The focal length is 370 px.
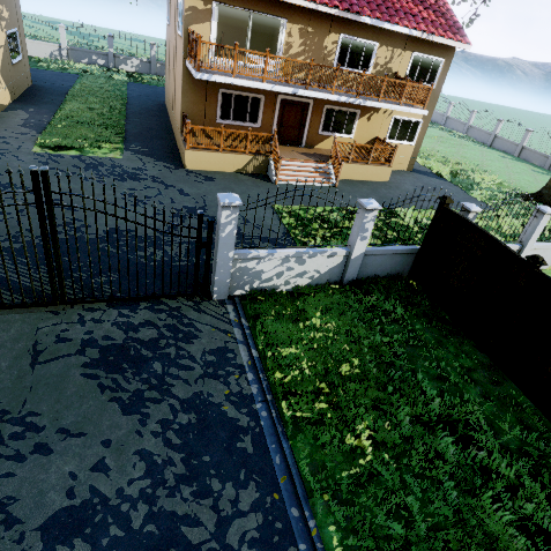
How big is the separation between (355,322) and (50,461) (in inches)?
233

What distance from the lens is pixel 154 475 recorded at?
5504 millimetres

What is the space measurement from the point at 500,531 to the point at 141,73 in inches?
1374

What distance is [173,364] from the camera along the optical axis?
278 inches

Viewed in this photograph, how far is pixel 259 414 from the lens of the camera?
6.52m

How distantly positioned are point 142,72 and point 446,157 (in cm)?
2497

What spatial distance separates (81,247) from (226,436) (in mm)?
6242

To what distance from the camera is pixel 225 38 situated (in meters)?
19.6

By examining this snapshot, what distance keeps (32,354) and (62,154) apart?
398 inches

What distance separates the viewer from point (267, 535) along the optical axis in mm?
5102

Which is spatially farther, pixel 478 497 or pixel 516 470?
pixel 516 470

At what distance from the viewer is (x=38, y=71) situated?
24513mm

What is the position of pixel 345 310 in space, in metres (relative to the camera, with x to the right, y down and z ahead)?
(1.73, 0.81, 8.87)

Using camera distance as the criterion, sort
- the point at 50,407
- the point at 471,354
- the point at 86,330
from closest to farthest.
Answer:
the point at 50,407 → the point at 86,330 → the point at 471,354

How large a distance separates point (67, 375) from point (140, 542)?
2932 mm

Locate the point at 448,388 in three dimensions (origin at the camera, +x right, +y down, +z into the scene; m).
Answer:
(3.48, 2.24, 7.31)

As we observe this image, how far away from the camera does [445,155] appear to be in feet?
82.1

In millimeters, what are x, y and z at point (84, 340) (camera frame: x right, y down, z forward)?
(-3470, 1155, 7223)

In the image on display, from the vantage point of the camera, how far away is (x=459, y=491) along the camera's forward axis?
18.9 ft

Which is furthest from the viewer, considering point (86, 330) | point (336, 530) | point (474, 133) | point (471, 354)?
point (474, 133)

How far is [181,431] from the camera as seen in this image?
19.9 feet

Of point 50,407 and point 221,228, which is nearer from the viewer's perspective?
point 50,407
